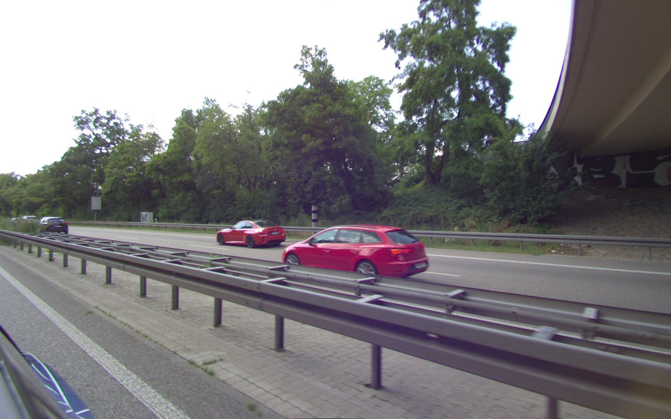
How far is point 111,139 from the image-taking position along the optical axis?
55.5 meters

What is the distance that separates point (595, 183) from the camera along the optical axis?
19.6 metres

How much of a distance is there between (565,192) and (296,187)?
25208 mm

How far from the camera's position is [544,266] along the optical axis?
440 inches

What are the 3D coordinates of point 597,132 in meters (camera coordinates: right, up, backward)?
(12.24, 3.39, -15.96)

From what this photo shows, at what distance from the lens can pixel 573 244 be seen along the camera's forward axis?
13205 millimetres

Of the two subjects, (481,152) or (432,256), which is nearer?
(432,256)

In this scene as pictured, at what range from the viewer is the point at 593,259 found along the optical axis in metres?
12.3

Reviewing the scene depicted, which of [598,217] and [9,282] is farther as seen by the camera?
[598,217]

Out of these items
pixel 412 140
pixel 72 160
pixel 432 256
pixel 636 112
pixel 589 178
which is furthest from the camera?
pixel 72 160

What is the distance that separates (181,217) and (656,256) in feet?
134

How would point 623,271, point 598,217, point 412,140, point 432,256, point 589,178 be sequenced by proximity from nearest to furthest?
1. point 432,256
2. point 623,271
3. point 598,217
4. point 589,178
5. point 412,140

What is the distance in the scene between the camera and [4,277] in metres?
8.61

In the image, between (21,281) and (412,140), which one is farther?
(412,140)

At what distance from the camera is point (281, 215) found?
29.3m

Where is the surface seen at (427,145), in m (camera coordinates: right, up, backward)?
(6.51, 4.13, -23.39)

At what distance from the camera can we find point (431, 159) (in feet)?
86.4

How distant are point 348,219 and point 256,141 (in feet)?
34.5

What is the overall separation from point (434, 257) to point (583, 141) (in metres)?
15.9

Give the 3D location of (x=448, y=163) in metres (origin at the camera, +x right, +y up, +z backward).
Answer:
(7.29, 2.69, -21.50)

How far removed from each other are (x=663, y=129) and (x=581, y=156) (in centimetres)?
608

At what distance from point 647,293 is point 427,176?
2433cm

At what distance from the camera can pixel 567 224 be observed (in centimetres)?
1728
